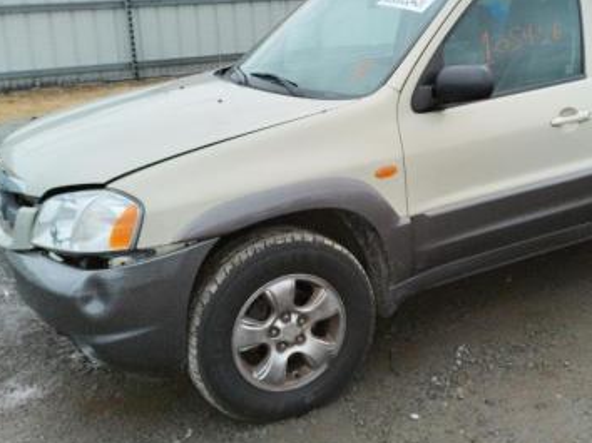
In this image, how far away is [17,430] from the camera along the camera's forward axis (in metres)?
3.65

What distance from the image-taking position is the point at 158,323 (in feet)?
10.6

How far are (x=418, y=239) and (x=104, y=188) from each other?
130 cm

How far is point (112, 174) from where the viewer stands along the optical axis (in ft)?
10.6

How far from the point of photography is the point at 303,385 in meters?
3.53

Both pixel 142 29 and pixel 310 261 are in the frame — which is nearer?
pixel 310 261

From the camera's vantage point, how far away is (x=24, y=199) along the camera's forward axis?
357 cm

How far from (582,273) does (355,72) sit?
1986 millimetres

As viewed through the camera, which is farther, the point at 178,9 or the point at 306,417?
the point at 178,9

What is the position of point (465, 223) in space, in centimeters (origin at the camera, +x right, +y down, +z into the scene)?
(74, 1, 373)

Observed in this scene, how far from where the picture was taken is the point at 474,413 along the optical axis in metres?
3.49

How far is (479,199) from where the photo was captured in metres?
3.72

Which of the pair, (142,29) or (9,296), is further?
(142,29)

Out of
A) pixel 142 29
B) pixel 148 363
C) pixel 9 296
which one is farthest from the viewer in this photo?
pixel 142 29

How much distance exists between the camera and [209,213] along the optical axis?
10.5 ft

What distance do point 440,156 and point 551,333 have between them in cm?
117

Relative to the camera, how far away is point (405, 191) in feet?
11.7

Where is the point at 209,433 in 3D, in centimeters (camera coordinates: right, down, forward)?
(-33, 84, 352)

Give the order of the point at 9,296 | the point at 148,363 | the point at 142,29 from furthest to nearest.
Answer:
the point at 142,29 > the point at 9,296 > the point at 148,363

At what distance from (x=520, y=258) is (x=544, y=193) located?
1.13ft

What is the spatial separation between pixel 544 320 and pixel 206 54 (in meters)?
9.93

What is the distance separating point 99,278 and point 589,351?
223 cm

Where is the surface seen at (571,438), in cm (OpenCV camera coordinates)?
(105, 83, 325)
